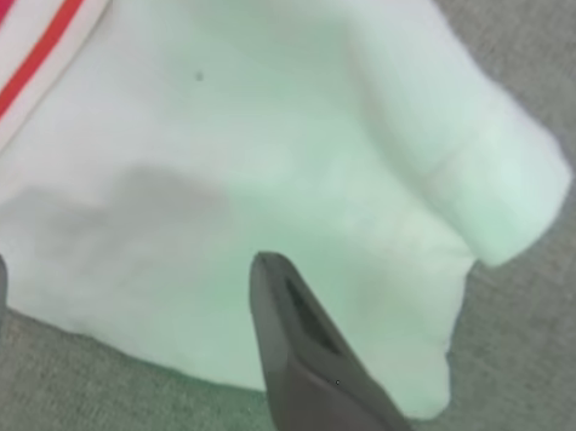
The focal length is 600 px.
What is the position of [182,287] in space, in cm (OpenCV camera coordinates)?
(-2.2, 1.6, 12.9)

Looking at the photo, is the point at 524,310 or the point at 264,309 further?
the point at 524,310

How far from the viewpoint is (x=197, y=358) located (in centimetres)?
13.6

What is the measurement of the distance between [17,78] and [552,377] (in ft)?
0.46

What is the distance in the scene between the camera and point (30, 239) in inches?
4.66

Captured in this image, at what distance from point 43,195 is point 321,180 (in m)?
0.06

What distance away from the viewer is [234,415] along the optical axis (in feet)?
0.46

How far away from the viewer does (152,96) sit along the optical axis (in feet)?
0.38

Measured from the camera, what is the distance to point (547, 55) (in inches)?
6.37

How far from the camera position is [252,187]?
0.12 meters

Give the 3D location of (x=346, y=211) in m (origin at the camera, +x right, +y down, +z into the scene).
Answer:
(0.011, -0.001, 0.126)

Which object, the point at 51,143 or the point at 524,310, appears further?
the point at 524,310

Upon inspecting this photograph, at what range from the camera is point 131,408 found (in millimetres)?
135

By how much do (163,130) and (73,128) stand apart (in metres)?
0.02

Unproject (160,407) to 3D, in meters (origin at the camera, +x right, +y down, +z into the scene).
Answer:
(-0.028, 0.044, 0.137)

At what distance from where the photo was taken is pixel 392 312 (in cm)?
13.5

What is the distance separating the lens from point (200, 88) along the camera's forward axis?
0.383ft

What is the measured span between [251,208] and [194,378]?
4.3cm

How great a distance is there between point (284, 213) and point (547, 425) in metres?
0.08

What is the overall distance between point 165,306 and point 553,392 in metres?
0.09
